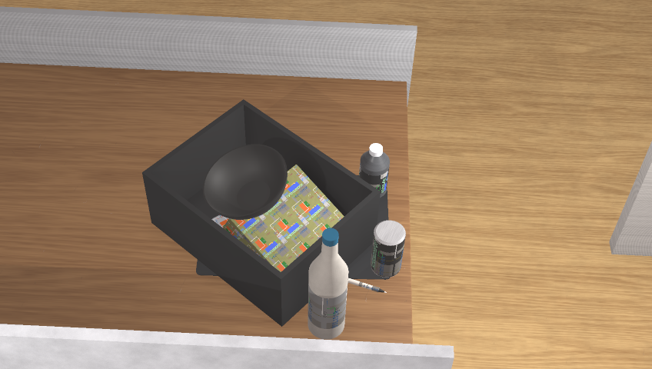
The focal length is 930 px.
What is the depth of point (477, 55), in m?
3.47
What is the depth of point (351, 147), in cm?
224.0
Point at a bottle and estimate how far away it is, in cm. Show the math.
Position in the image: (375, 167)
Edges: (360, 168), (388, 171)
Size in the image = √((388 − 360)² + (171 − 168)²) = 28 px
Actual size ≈ 6.3 cm
Depth = focal length × actual size ÷ size in the image = 930 × 6.3 ÷ 28 = 209.2 cm
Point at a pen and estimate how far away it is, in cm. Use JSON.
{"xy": [365, 285], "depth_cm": 196.8}
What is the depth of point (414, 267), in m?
2.83
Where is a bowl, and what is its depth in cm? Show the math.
Position in the image: (245, 181)
Edges: (206, 202), (284, 163)
Size in the image = √((284 − 206)² + (202 − 163)²) = 87 px
Actual size ≈ 18.2 cm
Depth = focal length × actual size ÷ size in the image = 930 × 18.2 ÷ 87 = 194.6 cm
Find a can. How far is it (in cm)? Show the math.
Position in the image: (387, 248)
Edges: (372, 247), (403, 250)
Size in the image = √((403 − 372)² + (250 − 247)²) = 31 px
Actual size ≈ 6.5 cm
Depth = focal length × actual size ÷ size in the image = 930 × 6.5 ÷ 31 = 195.0 cm
